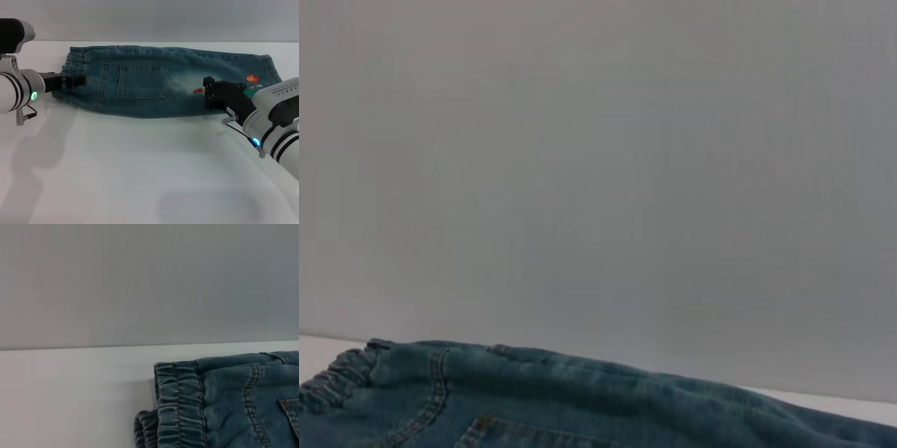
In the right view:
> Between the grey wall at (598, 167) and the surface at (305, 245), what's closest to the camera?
The grey wall at (598, 167).
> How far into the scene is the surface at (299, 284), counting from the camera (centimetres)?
51.9 centimetres.
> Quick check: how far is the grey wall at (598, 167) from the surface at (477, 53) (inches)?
4.4 inches.
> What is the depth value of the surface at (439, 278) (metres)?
0.462 metres.
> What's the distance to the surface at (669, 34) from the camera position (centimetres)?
34.0 centimetres.
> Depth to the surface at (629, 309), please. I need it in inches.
16.2 inches.
